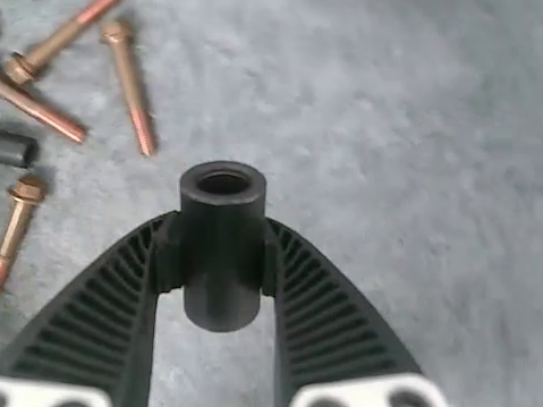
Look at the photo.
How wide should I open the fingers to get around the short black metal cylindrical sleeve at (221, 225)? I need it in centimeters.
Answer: 1.9 centimeters
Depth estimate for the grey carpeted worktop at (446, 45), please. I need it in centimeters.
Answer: 26.8 centimeters
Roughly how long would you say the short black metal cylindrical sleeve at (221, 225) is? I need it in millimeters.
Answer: 44 millimeters
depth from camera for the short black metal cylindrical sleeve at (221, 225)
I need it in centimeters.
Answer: 11.5 centimeters
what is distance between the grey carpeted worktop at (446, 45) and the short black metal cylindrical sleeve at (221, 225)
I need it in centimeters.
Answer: 20.0 centimeters
